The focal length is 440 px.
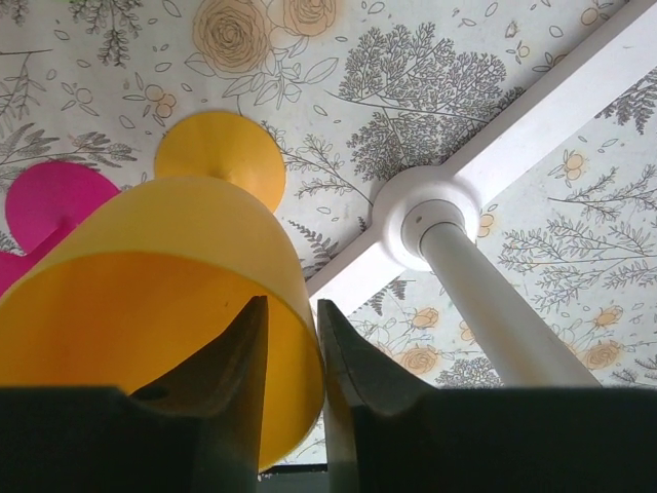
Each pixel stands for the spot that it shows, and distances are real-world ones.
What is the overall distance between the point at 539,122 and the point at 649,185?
0.350 feet

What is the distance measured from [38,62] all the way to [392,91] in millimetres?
184

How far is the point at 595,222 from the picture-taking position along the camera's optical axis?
0.299 meters

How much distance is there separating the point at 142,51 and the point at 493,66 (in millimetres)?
185

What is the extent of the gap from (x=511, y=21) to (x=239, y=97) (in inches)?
5.81

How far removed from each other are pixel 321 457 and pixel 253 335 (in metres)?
0.308

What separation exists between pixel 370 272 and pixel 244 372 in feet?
0.619

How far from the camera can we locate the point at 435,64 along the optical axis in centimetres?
24.0

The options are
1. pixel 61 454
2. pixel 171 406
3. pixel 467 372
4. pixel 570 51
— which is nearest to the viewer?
pixel 61 454

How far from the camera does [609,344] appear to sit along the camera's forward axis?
1.155 ft

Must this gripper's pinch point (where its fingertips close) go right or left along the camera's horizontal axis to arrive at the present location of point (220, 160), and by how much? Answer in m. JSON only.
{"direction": "left", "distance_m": 0.050}

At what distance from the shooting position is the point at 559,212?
0.292 metres

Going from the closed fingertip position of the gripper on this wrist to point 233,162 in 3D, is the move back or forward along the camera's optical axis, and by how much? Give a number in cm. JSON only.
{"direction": "forward", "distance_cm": 10.0}

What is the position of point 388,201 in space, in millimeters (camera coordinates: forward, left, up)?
(256, -34, 26)

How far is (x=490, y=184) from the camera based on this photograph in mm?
255

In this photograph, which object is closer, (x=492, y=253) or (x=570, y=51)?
(x=570, y=51)

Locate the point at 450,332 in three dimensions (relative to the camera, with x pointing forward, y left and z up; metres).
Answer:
(0.328, -0.088, -0.063)

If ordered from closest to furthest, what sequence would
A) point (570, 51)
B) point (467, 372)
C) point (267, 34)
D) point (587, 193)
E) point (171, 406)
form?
1. point (171, 406)
2. point (267, 34)
3. point (570, 51)
4. point (587, 193)
5. point (467, 372)

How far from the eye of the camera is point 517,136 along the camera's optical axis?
24.4 cm

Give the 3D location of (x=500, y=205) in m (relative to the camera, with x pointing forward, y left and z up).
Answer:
(0.285, -0.108, 0.025)

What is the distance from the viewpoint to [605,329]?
1.129ft

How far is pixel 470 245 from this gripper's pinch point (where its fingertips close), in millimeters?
100

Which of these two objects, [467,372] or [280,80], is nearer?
[280,80]

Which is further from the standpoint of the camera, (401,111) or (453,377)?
(453,377)

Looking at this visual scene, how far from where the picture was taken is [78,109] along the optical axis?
227 millimetres

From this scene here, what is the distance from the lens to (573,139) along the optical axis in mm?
270

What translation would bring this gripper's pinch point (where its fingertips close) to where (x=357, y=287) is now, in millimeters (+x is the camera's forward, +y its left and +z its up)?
(130, -29, -5)
